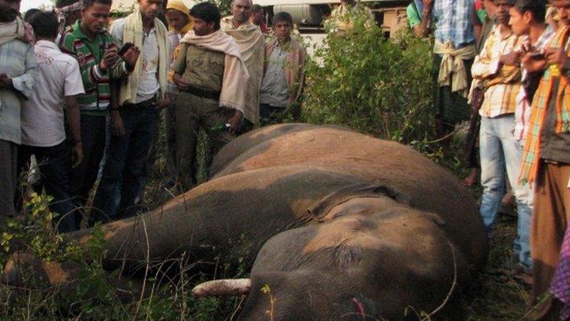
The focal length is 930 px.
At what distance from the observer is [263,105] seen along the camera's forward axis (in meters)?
9.97

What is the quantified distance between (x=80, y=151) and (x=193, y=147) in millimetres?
1920

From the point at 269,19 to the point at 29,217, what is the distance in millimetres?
16973

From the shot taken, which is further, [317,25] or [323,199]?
[317,25]

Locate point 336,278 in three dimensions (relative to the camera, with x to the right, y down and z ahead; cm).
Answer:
(23, 53, 423)

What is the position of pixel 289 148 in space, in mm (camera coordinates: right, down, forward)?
(35, -93, 7311)

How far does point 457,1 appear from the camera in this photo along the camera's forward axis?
8883 millimetres

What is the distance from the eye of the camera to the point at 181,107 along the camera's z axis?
8527 millimetres

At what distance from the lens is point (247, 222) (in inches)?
216

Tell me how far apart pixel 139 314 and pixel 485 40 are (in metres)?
4.40

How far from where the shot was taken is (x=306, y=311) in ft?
13.2

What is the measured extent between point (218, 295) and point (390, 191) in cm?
162

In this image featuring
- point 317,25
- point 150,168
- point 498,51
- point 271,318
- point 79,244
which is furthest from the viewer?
point 317,25

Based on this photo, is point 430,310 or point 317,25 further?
point 317,25

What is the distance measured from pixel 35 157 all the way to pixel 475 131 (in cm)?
373

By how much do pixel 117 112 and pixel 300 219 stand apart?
2.31 metres

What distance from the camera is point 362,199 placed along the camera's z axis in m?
5.37

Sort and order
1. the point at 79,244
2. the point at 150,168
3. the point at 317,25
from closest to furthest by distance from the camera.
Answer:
the point at 79,244 → the point at 150,168 → the point at 317,25

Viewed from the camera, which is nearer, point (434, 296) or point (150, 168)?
point (434, 296)

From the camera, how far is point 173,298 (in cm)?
479

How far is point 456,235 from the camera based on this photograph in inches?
228

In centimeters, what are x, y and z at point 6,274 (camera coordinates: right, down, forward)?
(-151, 62, 503)

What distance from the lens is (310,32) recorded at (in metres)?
20.5
